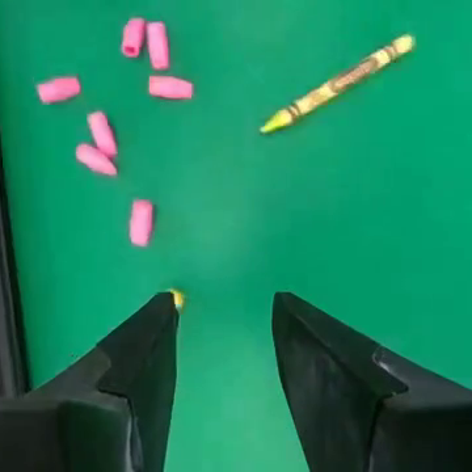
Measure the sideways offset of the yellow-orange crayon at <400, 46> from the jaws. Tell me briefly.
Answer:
Roughly 10.8 cm right for the yellow-orange crayon at <400, 46>.
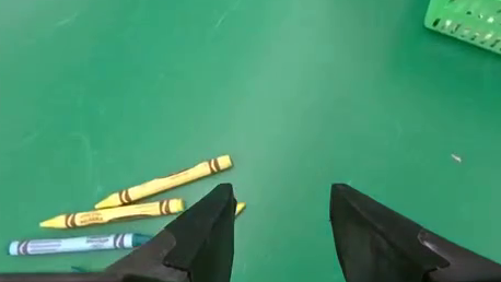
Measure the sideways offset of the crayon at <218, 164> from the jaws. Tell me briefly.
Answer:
Roughly 3.2 cm left for the crayon at <218, 164>.
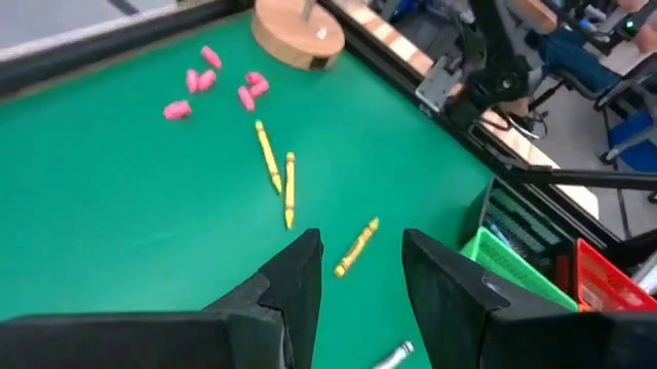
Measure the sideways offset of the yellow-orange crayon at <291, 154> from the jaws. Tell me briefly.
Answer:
Roughly 5.8 cm left for the yellow-orange crayon at <291, 154>.
